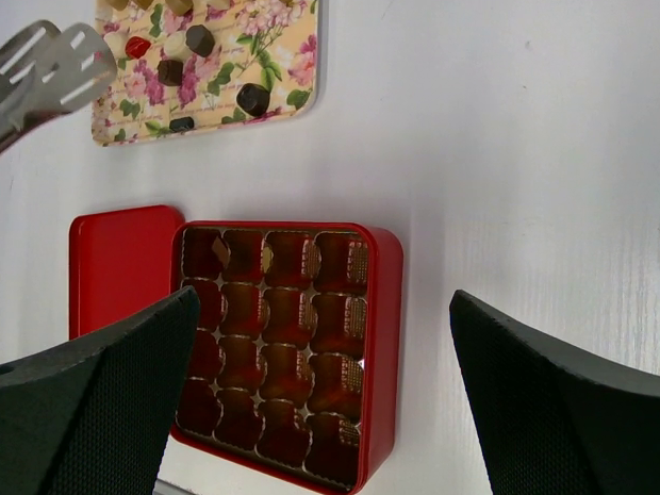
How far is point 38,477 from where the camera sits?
0.236ft

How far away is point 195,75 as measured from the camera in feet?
1.36

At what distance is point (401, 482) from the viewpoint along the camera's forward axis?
0.31 metres

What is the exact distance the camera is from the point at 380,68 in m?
0.33

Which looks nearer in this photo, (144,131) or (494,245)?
(494,245)

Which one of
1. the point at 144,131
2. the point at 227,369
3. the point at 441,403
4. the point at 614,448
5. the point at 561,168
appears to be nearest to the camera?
the point at 614,448

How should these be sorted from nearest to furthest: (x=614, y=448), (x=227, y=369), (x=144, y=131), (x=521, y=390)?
1. (x=614, y=448)
2. (x=521, y=390)
3. (x=227, y=369)
4. (x=144, y=131)

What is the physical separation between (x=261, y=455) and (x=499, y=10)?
1.190 ft

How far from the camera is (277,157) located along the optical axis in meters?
0.37

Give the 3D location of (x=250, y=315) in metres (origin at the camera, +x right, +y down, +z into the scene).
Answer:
(-0.063, 0.054, 0.333)

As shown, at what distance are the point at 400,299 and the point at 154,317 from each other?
0.729 feet

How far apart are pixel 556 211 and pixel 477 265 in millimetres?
61

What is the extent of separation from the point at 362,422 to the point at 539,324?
0.435 feet

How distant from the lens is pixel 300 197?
35.9 centimetres

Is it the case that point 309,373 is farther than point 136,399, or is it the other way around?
point 309,373

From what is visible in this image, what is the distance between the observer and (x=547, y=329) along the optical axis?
0.27 meters

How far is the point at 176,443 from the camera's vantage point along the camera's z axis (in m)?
0.42

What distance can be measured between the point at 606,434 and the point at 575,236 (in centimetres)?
23.2

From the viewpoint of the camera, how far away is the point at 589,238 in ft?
0.85

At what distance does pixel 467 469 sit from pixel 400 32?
32.7 centimetres

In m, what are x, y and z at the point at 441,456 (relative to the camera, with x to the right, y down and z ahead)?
(0.081, 0.151, 0.300)

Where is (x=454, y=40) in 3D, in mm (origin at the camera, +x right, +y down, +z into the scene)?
(90, -151, 301)

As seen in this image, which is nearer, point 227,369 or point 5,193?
point 227,369
